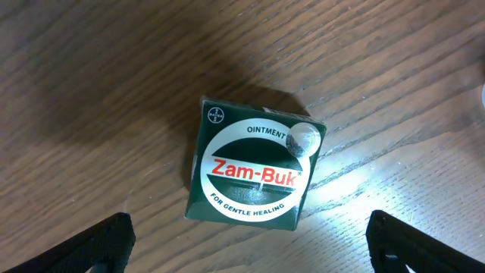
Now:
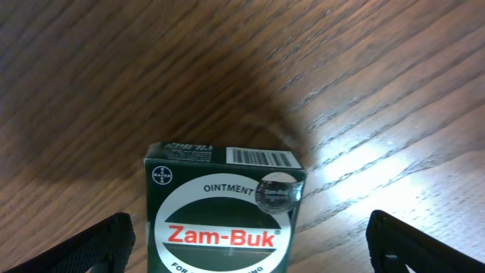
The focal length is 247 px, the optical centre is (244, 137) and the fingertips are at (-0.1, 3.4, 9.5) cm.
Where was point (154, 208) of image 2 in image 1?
[204, 144]
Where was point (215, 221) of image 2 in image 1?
[252, 158]
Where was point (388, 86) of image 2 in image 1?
[388, 71]
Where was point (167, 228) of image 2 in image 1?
[213, 161]
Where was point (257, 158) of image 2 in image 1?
[287, 114]
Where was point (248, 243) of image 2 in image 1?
[275, 181]
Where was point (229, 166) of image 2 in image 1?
[269, 113]
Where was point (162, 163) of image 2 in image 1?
[217, 105]
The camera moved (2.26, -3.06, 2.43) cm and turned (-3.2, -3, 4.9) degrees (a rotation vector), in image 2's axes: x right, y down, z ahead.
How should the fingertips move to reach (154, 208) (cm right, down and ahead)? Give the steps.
In image 1: (204, 144)
Lens distortion: small
With the camera's turn undone = (204, 144) rotated by (3.2, 3, -4.9) degrees = (217, 133)
Shift in y = 133 − 208 = -75 px
Pixels from centre = 133 − 137 = -4 px
Depth = (focal length × move down − pixels from centre × move ahead) ÷ shift = (247 × (-3.06) − (-4) × 2.43) ÷ (-75) = (-755.82 − (-9.72)) ÷ (-75) = -746.1 ÷ (-75) = 9.9 cm
Right of the camera = (x − centre x) × depth ÷ focal length = (154 − 244) × 9.9 ÷ 247 = -3.6 cm
Down from the camera = (y − centre y) × depth ÷ focal length = (208 − 137) × 9.9 ÷ 247 = 2.8 cm
Offset = (right, down, depth) − fingertips = (-3.6, 2.8, 9.9) − (-0.1, 3.4, 9.5) = (-3.5, -0.6, 0.4) cm
Between the fingers? maybe
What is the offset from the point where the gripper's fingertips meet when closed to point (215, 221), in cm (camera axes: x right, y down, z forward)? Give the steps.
In image 1: (252, 158)
Lens distortion: small
With the camera's turn undone = (252, 158) rotated by (3.2, 3, -4.9) degrees = (266, 143)
Shift in y = 143 − 221 = -78 px
Pixels from centre = 143 − 137 = 6 px
Depth = (focal length × move down − pixels from centre × move ahead) ÷ shift = (247 × (-3.06) − 6 × 2.43) ÷ (-78) = (-755.82 − 14.58) ÷ (-78) = -770.4 ÷ (-78) = 9.9 cm
Right of the camera = (x − centre x) × depth ÷ focal length = (215 − 244) × 9.9 ÷ 247 = -1.2 cm
Down from the camera = (y − centre y) × depth ÷ focal length = (221 − 137) × 9.9 ÷ 247 = 3.4 cm
Offset = (right, down, depth) − fingertips = (-1.2, 3.4, 9.9) − (-0.1, 3.4, 9.5) = (-1.1, 0.0, 0.4) cm
Between the fingers? yes
